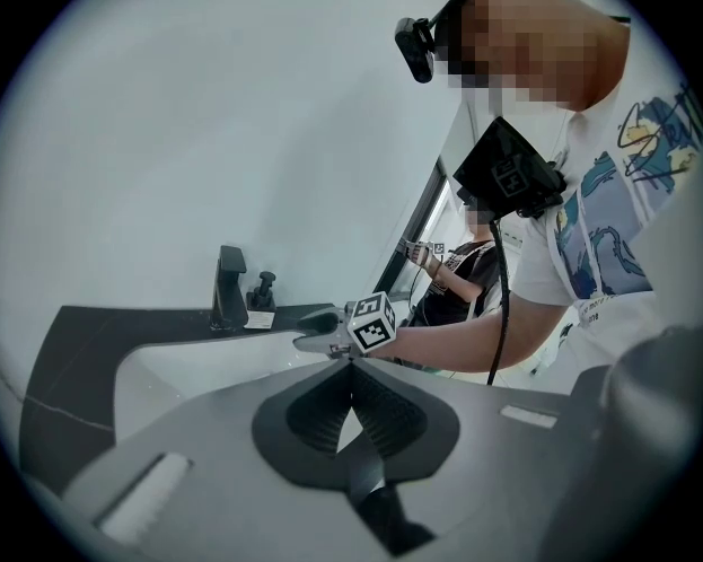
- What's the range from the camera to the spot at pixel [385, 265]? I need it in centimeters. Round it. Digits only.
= 84
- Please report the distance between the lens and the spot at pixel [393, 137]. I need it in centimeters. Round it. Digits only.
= 46
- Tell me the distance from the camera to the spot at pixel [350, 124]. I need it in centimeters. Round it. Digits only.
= 35
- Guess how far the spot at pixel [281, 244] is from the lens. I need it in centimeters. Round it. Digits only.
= 41
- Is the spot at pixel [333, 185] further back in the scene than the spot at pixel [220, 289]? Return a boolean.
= true
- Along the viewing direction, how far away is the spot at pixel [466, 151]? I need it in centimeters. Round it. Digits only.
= 128
